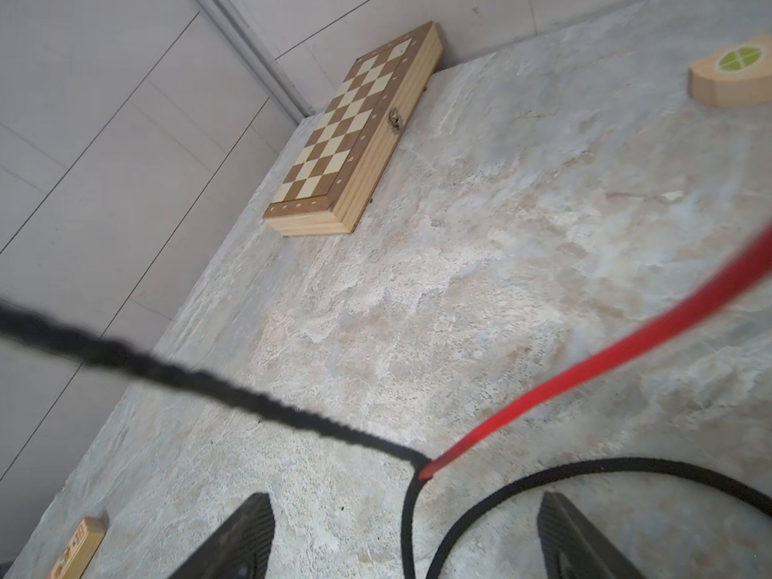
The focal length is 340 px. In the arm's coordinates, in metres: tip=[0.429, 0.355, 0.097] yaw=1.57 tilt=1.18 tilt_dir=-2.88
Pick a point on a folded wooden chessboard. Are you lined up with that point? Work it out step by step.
Folded wooden chessboard: pixel (355, 131)
Spot straight below the gripper: (493, 538)
Offset right in the picture ≈ -0.069 m
Offset up in the picture ≈ 0.327 m
Picture right, in the arm's axes = (cos(yaw), sin(yaw)) = (cos(1.57), sin(1.57)) = (0.001, 1.000)
Picture up, in the arm's axes = (-sin(yaw), cos(yaw)) = (-1.000, 0.001)
Move = offset right × picture right + offset up × picture up = -0.069 × (0.001, 1.000) + 0.327 × (-1.000, 0.001) = (-0.327, -0.069) m
Goal = tip + move = (0.429, 0.355) + (-0.327, -0.069) = (0.102, 0.286) m
Distance to move = √((-0.327)² + (-0.069)²) = 0.334 m
Lined up (within 0.02 m)? 0.334 ≥ 0.02, so no
